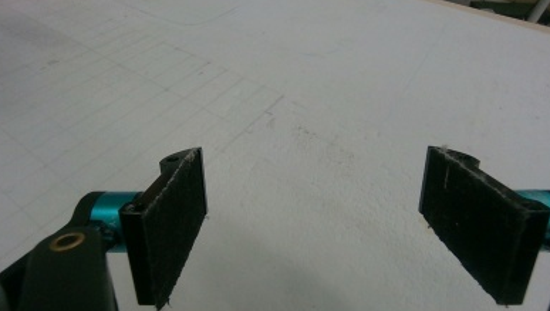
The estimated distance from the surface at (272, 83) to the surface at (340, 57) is 7 cm.
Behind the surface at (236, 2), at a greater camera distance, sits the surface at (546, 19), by 137 cm.
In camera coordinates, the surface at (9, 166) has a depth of 19 cm.
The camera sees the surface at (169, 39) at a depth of 29 cm.
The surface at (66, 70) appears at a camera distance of 26 cm.
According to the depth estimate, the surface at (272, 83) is 25 cm from the camera.
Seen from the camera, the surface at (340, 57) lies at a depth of 28 cm.
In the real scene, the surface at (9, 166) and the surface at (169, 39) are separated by 17 cm, point to point.
